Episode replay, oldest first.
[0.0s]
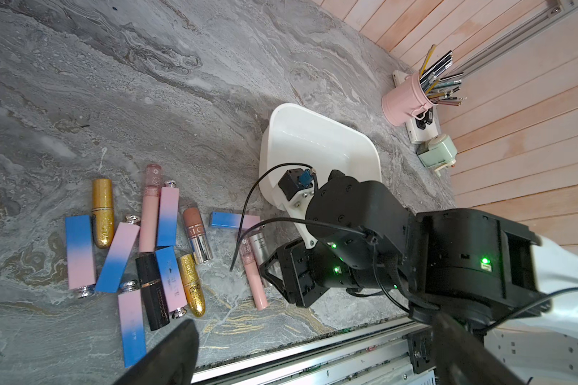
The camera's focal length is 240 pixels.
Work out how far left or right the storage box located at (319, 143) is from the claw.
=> Close to 0.9cm right.
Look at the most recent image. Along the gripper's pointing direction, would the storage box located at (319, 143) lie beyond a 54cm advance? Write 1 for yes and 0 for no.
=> 0
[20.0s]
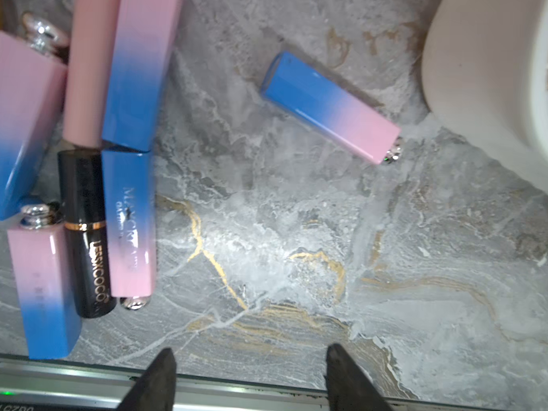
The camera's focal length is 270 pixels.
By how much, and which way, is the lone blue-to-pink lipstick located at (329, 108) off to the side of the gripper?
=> 3.6cm right to line up with the lone blue-to-pink lipstick located at (329, 108).
